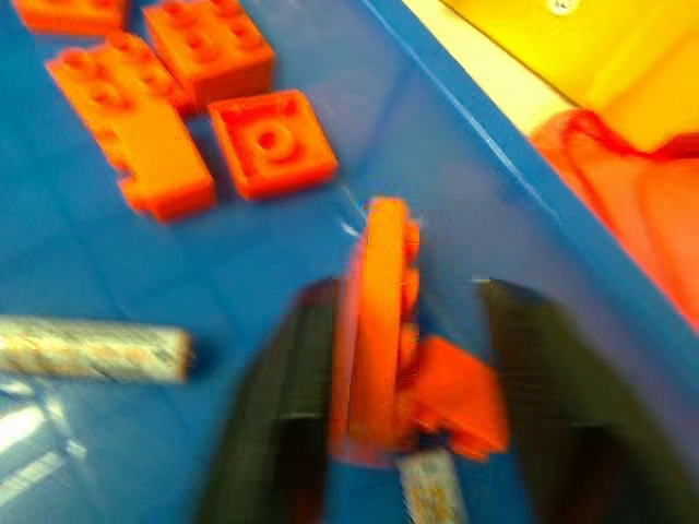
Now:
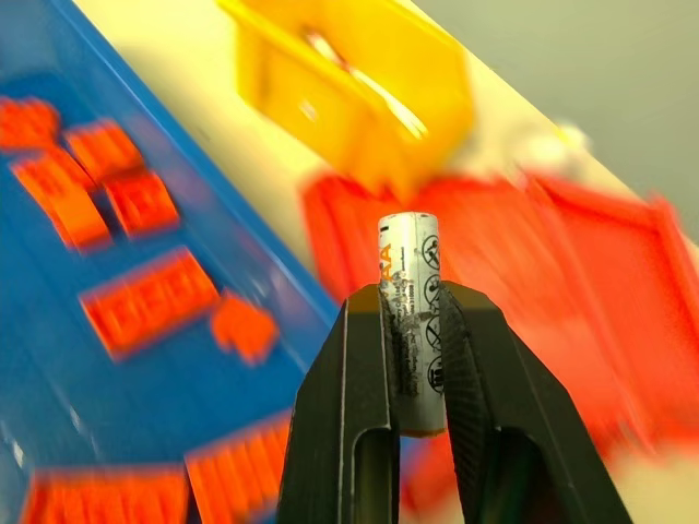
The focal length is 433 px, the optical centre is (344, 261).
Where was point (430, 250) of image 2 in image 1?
moved
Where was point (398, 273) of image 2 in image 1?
moved
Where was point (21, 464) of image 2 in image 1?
out of view
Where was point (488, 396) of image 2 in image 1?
on the gripper
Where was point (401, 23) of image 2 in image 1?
out of view
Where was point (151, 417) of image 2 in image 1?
out of view
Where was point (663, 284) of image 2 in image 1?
out of view
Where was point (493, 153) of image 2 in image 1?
out of view
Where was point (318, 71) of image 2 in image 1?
out of view
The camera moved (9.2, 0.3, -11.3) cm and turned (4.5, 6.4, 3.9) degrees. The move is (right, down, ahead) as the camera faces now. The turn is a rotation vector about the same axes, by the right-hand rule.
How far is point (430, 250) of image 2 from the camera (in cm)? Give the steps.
Match in image 1: it moved, so can't triangulate
Depth by eye ≈ 9.4 cm
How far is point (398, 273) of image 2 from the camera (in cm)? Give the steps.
Match in image 1: it moved, so can't triangulate
Depth by eye ≈ 9.2 cm
